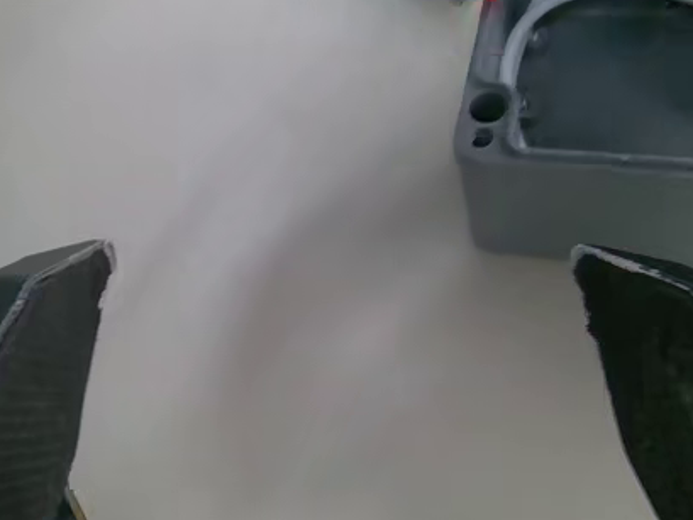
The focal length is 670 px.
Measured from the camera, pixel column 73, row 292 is 8.5cm away.
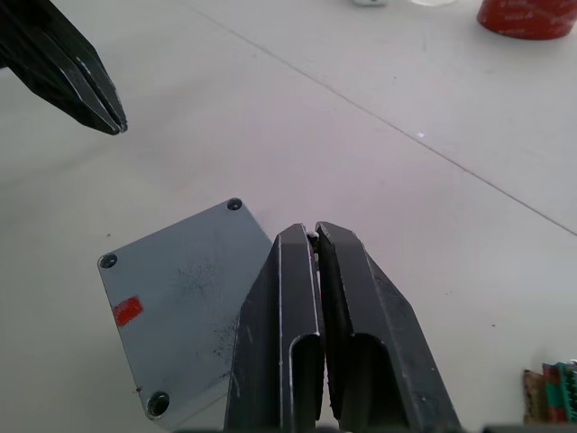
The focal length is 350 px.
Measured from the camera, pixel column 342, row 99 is 32.9cm away.
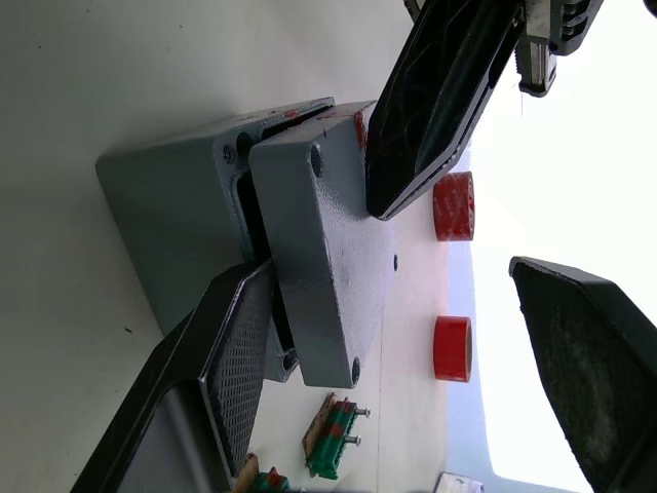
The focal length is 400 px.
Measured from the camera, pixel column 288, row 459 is 20.9cm away.
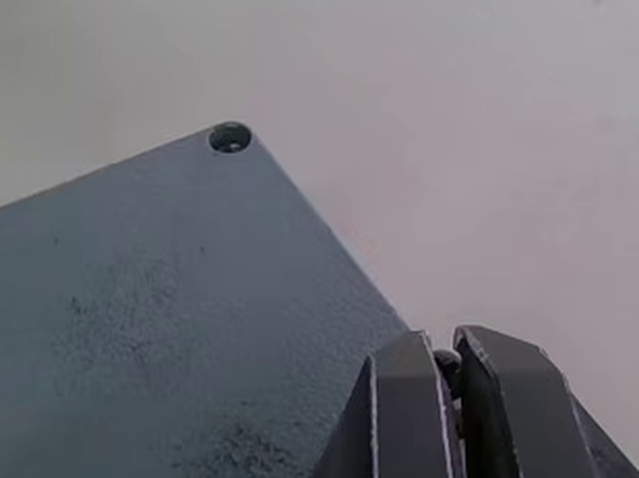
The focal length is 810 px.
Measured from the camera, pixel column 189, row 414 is 10.9cm away.
